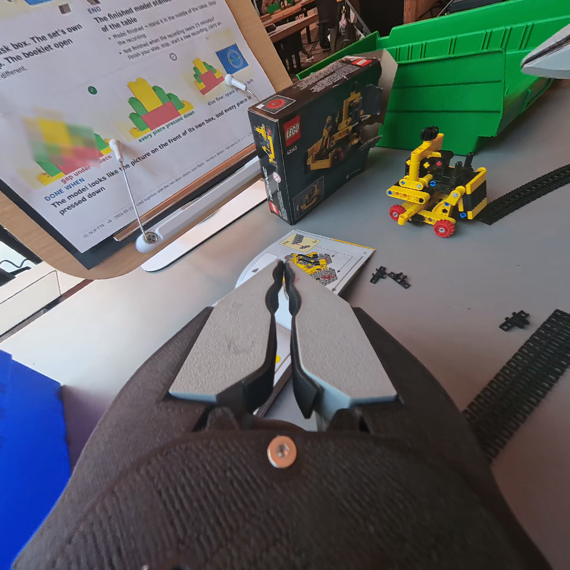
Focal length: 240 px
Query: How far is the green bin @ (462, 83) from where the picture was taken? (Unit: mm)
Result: 252 mm
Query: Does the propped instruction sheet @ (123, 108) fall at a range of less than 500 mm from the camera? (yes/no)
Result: yes
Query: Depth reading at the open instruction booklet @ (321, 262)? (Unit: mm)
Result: 234 mm
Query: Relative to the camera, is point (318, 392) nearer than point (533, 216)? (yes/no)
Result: yes
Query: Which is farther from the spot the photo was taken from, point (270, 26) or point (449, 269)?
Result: point (270, 26)
